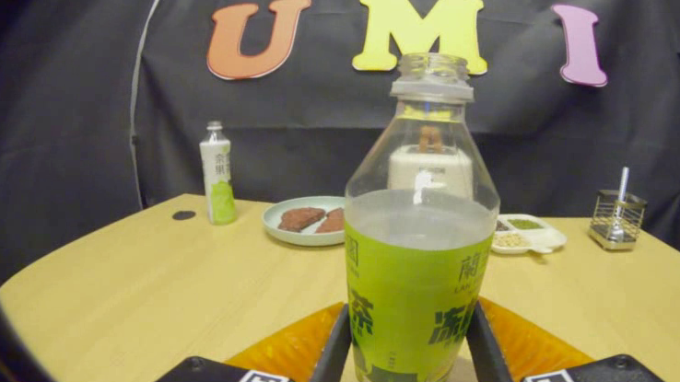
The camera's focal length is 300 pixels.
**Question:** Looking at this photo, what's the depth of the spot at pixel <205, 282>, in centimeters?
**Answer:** 35.3

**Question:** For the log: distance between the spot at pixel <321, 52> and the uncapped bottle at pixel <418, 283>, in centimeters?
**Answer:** 73.5

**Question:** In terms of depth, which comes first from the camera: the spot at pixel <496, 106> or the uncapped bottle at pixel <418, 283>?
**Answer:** uncapped bottle at pixel <418, 283>

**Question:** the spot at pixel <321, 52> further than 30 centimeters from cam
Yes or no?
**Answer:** yes

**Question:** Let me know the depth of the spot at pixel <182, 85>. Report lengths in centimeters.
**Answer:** 73.9

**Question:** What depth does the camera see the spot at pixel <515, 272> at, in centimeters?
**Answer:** 33.6

